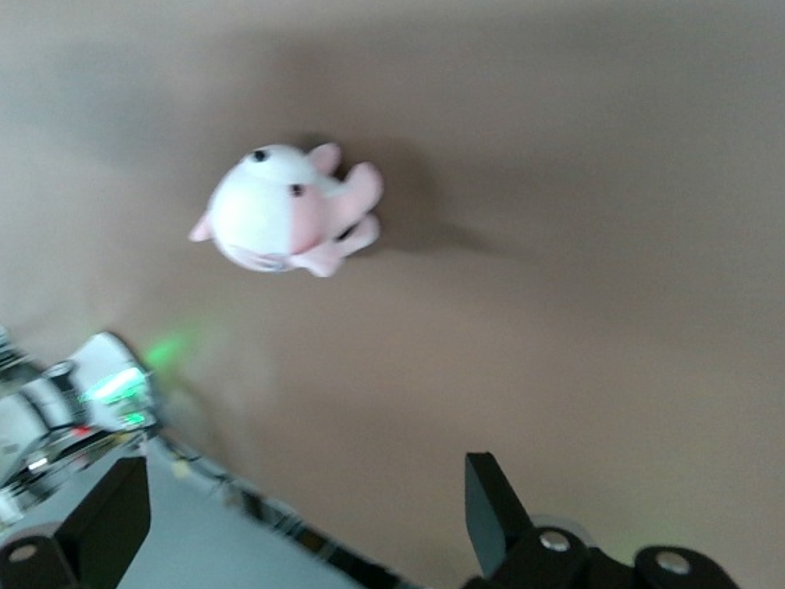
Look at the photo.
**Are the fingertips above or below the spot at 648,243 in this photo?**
below

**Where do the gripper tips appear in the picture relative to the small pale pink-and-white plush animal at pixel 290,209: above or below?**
below

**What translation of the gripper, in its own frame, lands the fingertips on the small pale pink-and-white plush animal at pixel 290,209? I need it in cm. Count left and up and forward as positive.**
3.1, 7.4, 30.0

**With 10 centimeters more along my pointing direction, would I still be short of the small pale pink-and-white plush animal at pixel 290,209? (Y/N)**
Y

